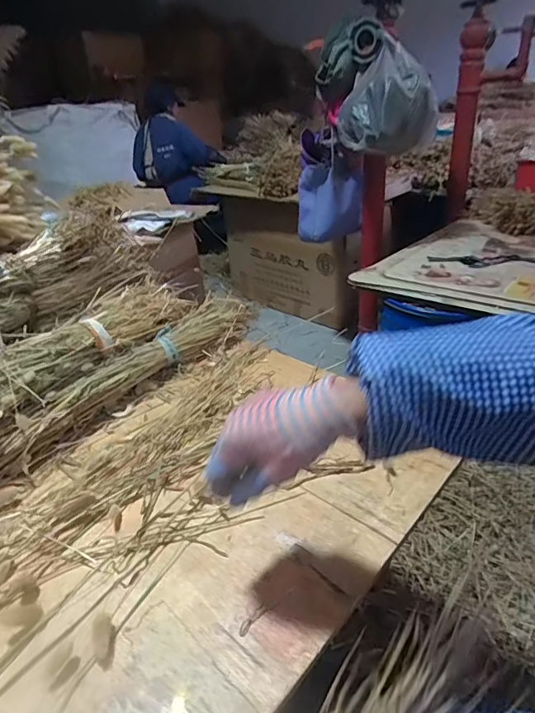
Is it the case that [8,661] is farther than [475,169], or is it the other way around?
[475,169]

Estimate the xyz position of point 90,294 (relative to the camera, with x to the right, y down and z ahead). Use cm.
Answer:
(-35.4, -12.5, 92.2)

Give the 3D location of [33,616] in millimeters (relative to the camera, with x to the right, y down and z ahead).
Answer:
(-218, 242, 428)

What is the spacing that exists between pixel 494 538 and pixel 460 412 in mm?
927

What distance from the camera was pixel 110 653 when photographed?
1.333 feet

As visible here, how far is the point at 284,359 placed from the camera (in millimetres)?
819

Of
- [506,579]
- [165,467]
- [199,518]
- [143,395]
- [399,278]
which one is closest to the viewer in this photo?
[199,518]

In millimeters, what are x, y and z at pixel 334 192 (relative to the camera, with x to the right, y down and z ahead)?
(240, -585, 1645)

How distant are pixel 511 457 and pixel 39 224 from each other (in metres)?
1.174

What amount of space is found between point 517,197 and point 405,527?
58.54 inches

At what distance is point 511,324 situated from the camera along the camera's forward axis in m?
0.380

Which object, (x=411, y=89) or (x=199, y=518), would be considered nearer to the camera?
(x=199, y=518)

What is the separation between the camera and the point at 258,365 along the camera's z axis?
0.815 m

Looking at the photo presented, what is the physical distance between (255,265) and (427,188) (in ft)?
3.116

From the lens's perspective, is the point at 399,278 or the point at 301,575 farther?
the point at 399,278

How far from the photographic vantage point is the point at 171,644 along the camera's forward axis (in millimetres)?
414

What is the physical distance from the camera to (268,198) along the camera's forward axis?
6.640 ft

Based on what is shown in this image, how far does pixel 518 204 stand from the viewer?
158.7cm

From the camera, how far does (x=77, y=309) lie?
870 mm

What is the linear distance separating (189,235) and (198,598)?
1545 mm

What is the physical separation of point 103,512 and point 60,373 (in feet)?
0.754

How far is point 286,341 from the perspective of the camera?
2062mm

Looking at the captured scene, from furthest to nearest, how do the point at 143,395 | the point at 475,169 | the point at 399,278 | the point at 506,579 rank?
1. the point at 475,169
2. the point at 399,278
3. the point at 506,579
4. the point at 143,395
